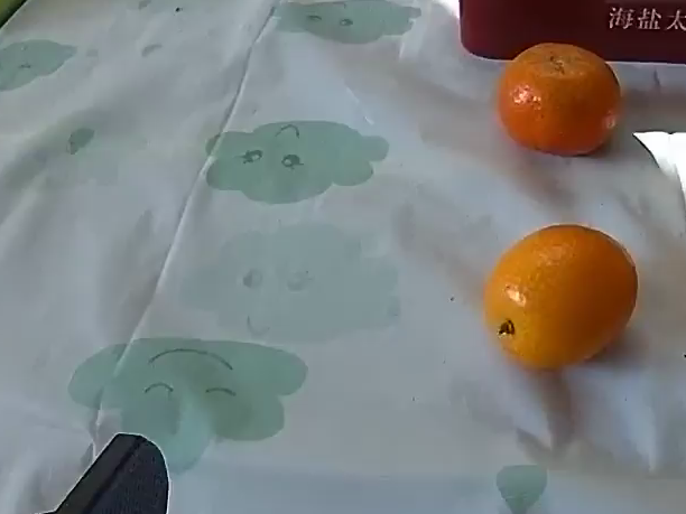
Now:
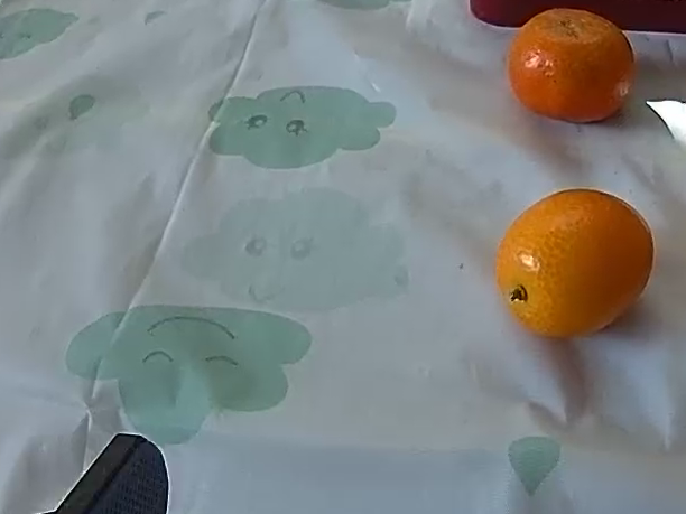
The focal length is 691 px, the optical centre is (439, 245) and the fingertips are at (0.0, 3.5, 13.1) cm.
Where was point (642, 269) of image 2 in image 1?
[626, 302]
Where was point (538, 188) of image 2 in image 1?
[526, 222]
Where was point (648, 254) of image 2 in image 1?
[632, 288]
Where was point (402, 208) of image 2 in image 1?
[395, 242]
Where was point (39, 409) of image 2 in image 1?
[44, 436]
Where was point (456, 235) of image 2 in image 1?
[447, 268]
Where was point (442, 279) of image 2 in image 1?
[433, 311]
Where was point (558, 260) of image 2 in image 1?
[544, 295]
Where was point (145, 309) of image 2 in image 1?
[146, 341]
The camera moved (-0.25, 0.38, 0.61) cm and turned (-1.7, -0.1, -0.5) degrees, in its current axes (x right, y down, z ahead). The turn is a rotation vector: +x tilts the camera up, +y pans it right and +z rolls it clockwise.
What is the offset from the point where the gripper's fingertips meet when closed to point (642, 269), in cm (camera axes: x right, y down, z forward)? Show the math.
Same point in image 1: (626, 302)
Lens distortion: too large to triangulate
Estimated depth ≈ 16.5 cm
Right of the camera ≈ 5.0 cm
Down from the camera ≈ 0.6 cm
Offset = (right, down, depth) − fingertips = (5.0, 0.6, 16.5) − (0.0, 3.5, 13.1) = (5.0, -2.9, 3.4) cm
Would closing now pinch that exact spot? no
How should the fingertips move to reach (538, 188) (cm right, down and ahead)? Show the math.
Same point in image 1: (526, 222)
Lens distortion: small
Without the rotation = (526, 222) rotated by (1.7, 0.1, 0.5) degrees = (528, 202)
Shift in y = 202 − 188 = 14 px
Pixels from centre = 202 − 245 = -43 px
Depth = (focal length × move down − pixels from centre × move ahead) / shift = (691 × 0.38 − (-43) × 0.61) / 14 = (262.58 − (-26.23)) / 14 = 288.81 / 14 = 20.6 cm
Right of the camera = (x − centre x) × depth / focal length = (538 − 439) × 20.6 / 691 = 3.0 cm
Down from the camera = (y − centre y) × depth / focal length = (188 − 245) × 20.6 / 691 = -1.7 cm
Offset = (right, down, depth) − fingertips = (3.0, -1.7, 20.6) − (0.0, 3.5, 13.1) = (3.0, -5.2, 7.5) cm
Would closing now pinch that exact spot? no
